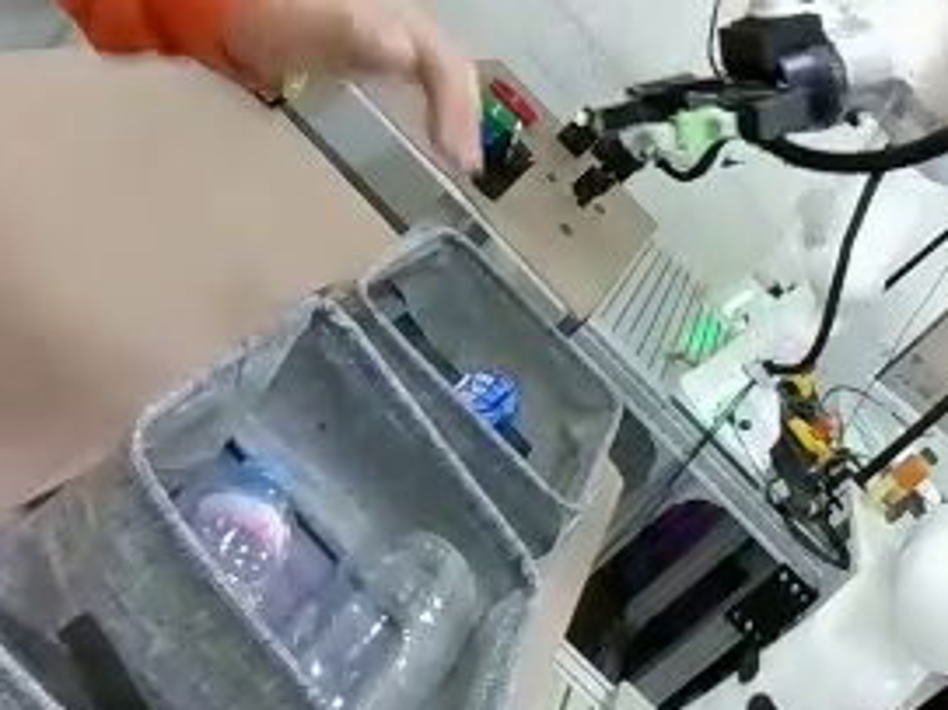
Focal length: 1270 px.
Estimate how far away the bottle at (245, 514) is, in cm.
71.3
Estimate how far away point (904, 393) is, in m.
2.943
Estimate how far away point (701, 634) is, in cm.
227.7
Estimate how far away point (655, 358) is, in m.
2.218
